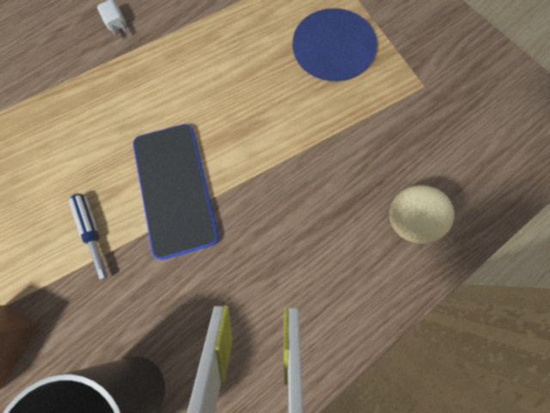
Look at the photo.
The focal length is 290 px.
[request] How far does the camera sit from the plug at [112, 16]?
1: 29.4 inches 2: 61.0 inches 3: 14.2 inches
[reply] 3
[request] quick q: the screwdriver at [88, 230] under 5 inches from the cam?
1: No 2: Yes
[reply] 1
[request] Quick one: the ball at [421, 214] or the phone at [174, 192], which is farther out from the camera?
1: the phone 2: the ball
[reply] 1
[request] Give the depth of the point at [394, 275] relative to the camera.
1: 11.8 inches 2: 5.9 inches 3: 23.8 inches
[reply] 1
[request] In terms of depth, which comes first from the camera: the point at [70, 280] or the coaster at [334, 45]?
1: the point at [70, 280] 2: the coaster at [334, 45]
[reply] 1
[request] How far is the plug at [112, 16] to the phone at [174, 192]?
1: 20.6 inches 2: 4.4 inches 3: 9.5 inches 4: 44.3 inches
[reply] 3
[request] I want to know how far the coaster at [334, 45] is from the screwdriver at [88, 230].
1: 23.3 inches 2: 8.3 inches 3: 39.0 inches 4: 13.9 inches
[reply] 4
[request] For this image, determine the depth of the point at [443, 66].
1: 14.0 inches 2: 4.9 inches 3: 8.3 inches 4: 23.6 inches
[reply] 1
